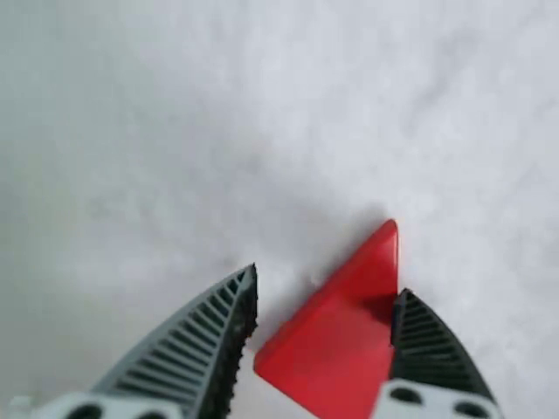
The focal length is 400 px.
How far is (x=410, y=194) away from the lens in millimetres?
118

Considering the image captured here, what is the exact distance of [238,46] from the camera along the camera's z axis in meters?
0.106

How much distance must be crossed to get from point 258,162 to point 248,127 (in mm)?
11

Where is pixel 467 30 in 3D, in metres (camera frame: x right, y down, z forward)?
(0.050, -0.044, 0.101)

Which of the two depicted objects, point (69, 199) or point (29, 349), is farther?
point (29, 349)

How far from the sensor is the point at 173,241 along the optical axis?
129mm

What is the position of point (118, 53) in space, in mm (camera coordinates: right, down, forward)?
(-41, -41, 109)

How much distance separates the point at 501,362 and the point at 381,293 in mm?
58

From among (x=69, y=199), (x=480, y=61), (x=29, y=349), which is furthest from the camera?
(x=29, y=349)

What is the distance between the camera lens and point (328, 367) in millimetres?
135

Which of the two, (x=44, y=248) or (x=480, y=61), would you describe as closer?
(x=480, y=61)

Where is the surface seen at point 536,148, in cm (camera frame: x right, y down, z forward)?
(7.4, -1.5, 11.1)

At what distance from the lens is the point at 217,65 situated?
0.108 meters

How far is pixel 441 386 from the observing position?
85 millimetres

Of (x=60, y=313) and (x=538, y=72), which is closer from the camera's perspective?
(x=538, y=72)

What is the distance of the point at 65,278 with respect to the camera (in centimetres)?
13.6

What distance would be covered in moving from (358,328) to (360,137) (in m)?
0.061

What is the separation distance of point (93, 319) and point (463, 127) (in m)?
0.136

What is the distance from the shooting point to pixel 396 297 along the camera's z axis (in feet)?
0.402

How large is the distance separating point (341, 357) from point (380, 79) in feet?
0.290

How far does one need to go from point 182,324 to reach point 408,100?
0.275ft

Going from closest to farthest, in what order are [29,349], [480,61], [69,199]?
[480,61] < [69,199] < [29,349]

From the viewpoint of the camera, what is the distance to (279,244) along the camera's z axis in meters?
0.127
